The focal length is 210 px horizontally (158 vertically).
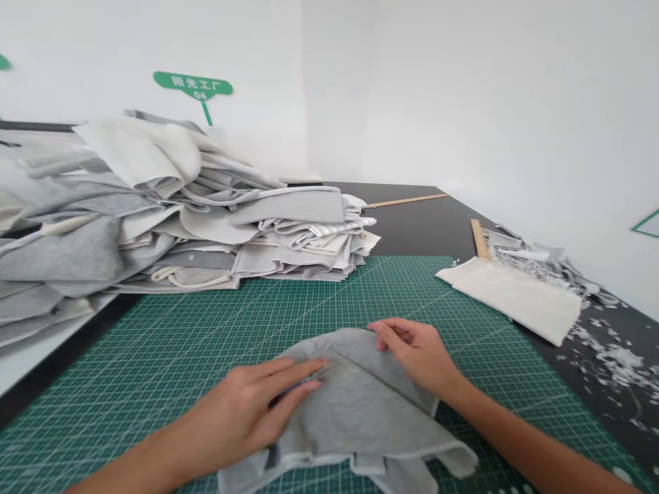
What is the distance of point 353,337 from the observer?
0.954 feet

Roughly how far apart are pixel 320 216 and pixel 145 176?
9.43 inches

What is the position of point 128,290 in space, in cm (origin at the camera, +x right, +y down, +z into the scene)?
(-33.6, 9.7, 40.2)

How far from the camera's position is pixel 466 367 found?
0.878 ft

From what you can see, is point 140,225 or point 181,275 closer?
point 140,225

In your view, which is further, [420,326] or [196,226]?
[196,226]

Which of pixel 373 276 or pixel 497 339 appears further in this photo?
pixel 373 276

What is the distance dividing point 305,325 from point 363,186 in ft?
3.108

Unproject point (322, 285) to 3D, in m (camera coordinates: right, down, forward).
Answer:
(-0.011, 0.098, 0.412)

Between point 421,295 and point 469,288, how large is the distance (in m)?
0.096

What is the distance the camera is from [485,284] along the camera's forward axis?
37.8 cm

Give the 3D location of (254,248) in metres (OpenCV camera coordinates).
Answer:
(-0.146, 0.003, 0.440)

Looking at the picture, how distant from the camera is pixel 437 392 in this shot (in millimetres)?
205

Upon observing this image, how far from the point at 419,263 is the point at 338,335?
0.283 m

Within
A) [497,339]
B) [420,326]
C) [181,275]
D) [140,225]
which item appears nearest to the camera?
[420,326]

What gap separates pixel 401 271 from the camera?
0.443m

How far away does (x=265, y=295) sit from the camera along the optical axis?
15.46 inches

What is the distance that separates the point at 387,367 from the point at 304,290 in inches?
8.09

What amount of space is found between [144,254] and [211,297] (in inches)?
5.59

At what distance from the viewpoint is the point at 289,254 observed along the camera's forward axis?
1.278ft

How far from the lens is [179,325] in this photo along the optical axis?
348 mm

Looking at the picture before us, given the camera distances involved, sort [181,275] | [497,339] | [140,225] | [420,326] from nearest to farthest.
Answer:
[420,326] → [497,339] → [140,225] → [181,275]

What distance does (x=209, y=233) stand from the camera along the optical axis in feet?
1.219
